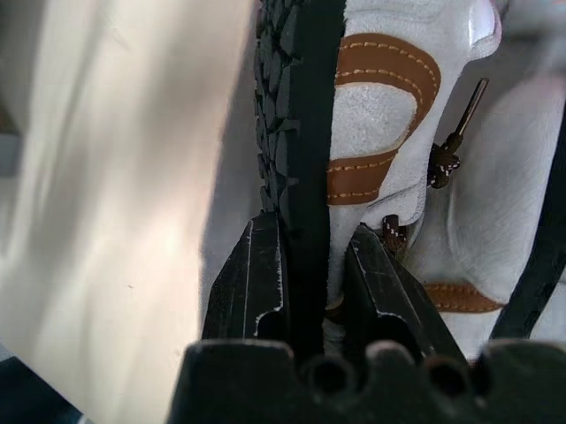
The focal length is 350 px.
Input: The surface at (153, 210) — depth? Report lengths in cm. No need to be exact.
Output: 23
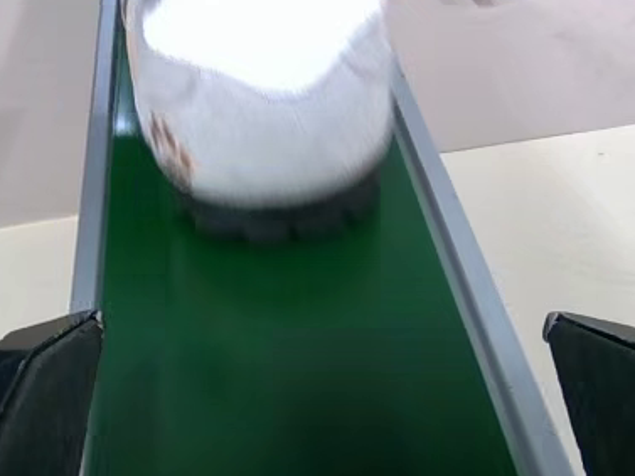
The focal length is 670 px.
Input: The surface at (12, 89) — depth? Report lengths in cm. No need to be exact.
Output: 32
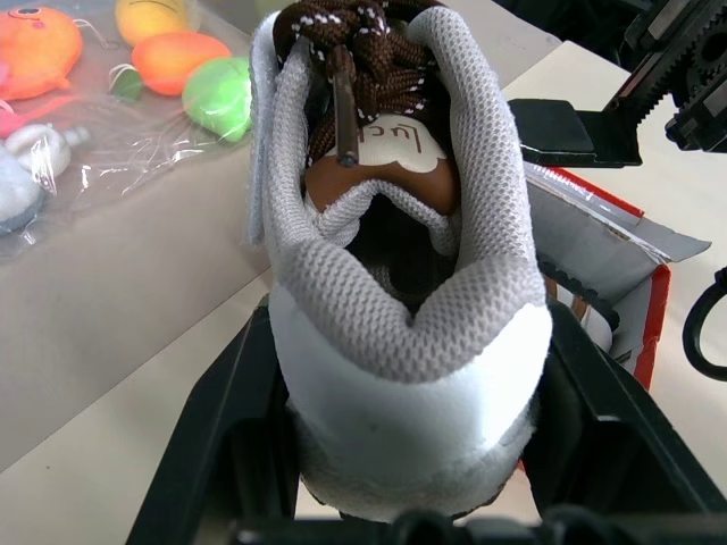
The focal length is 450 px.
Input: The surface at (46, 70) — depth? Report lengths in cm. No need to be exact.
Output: 37
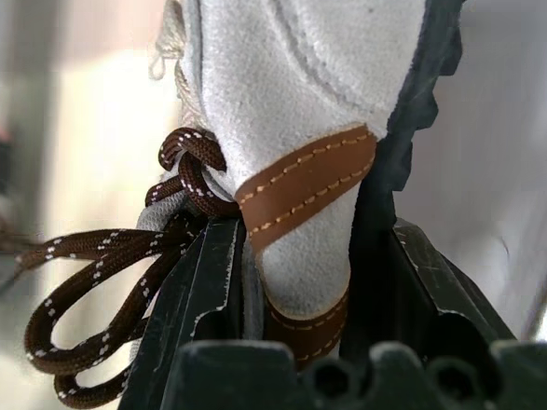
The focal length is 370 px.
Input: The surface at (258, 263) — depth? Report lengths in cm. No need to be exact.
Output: 7
